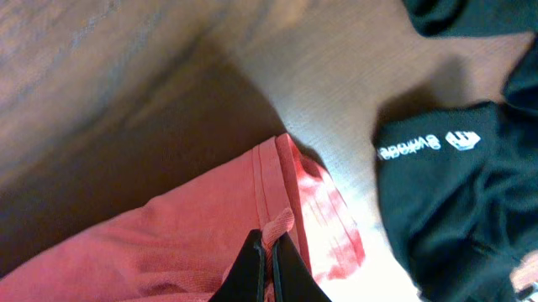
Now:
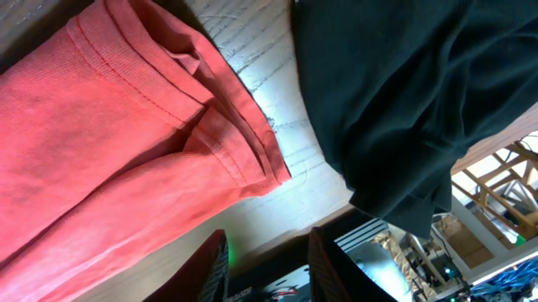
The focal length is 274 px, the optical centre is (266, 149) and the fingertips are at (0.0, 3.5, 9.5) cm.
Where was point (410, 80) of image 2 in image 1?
[456, 203]
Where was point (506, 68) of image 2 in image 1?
[533, 196]
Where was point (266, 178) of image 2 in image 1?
[352, 264]
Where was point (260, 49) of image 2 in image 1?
[356, 181]
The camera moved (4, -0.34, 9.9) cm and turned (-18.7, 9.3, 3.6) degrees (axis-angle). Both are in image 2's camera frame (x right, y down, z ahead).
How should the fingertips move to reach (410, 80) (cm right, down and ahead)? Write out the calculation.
Same point in image 1: (456, 203)
Lens distortion: small, but the shift is too small to rely on once the turn is undone
Estimated depth ≈ 15.6 cm
Right of the camera = (x - centre x) * depth / focal length = (410 - 266) * 15.6 / 274 = 8.2 cm
Down from the camera = (y - centre y) * depth / focal length = (80 - 149) * 15.6 / 274 = -3.9 cm
Offset = (right, down, depth) - fingertips = (8.2, -3.9, 15.6) - (0.0, 3.5, 9.5) = (8.2, -7.4, 6.1) cm
Is that point where the fingertips would close? no
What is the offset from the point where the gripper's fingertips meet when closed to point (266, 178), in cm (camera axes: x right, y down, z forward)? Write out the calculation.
Same point in image 1: (352, 264)
Lens distortion: small
With the camera's turn undone = (352, 264) rotated by (18.7, -9.3, -3.6) degrees = (304, 163)
Disparity in x = 304 - 266 = 38 px
Pixels from centre = 304 - 266 = 38 px
Depth = (focal length * move right - pixels from centre * move ahead) / disparity = (274 * 4 - 38 * 9.9) / 38 = (1096 - 376.2) / 38 = 719.8 / 38 = 18.9 cm
Right of the camera = (x - centre x) * depth / focal length = (266 - 266) * 18.9 / 274 = 0.0 cm
Down from the camera = (y - centre y) * depth / focal length = (178 - 149) * 18.9 / 274 = 2.0 cm
Offset = (right, down, depth) - fingertips = (0.0, 2.0, 18.9) - (0.0, 3.5, 9.5) = (0.0, -1.5, 9.4) cm
Is that point where the fingertips would close? no
